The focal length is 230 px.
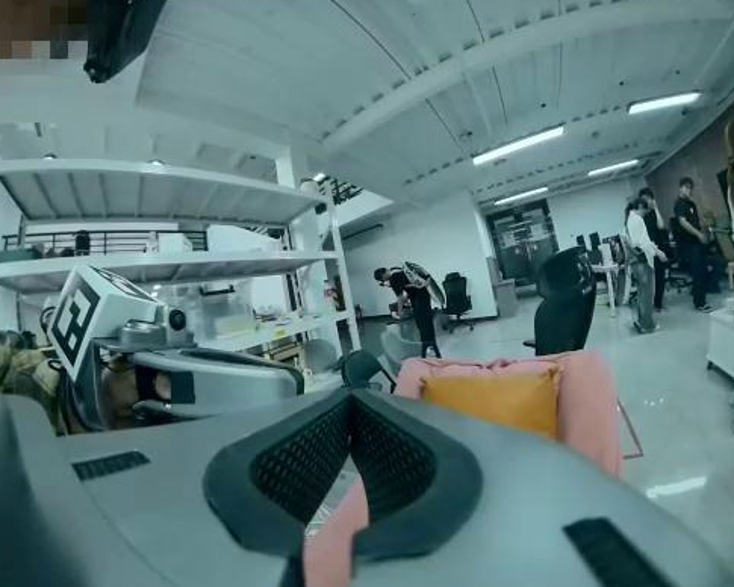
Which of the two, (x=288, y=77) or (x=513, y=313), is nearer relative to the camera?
(x=288, y=77)

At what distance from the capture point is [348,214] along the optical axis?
14.859 ft

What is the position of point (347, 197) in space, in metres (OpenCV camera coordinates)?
(-0.405, -2.030, 4.554)

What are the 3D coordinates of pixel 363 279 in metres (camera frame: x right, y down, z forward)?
(-0.072, -0.347, 5.557)

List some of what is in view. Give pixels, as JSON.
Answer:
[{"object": "seat", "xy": [592, 410]}, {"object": "cushion", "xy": [492, 398]}]

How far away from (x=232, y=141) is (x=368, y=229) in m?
3.974

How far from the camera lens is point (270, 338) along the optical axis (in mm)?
1094

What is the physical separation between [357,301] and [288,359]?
2900mm

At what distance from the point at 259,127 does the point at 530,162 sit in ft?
15.007

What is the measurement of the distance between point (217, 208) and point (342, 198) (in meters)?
3.737

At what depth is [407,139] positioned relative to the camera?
2.485 meters

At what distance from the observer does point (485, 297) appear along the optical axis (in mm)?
4369

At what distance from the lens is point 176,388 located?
0.105m

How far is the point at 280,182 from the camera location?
6.278 feet

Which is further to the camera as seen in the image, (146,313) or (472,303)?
(472,303)

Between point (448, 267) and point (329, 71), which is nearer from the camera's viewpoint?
point (329, 71)

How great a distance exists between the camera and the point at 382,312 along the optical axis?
17.948 feet

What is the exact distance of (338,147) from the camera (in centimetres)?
214.5
